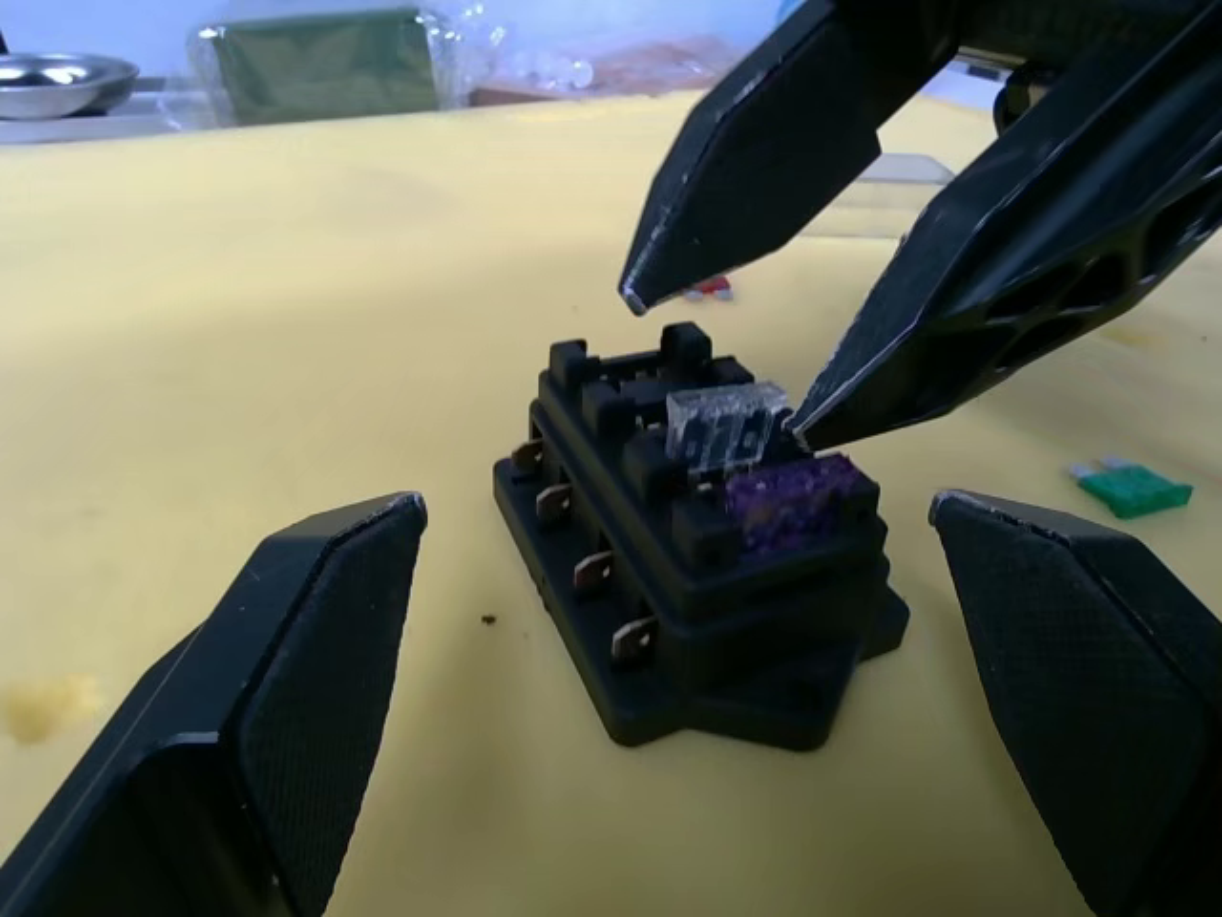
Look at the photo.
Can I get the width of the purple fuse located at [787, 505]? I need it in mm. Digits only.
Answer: 12
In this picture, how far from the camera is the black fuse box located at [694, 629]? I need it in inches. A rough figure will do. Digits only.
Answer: 4
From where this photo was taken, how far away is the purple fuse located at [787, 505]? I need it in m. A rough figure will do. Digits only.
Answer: 0.11
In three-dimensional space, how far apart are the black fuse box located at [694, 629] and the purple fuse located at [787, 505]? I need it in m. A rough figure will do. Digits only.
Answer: 0.02
